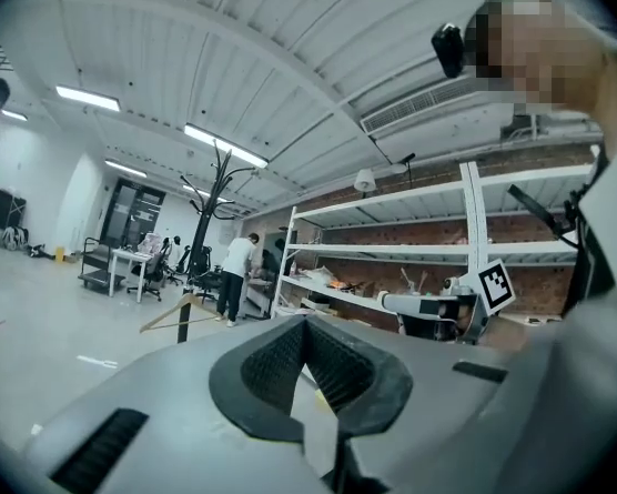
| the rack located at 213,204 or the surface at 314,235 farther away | surface at 314,235 |
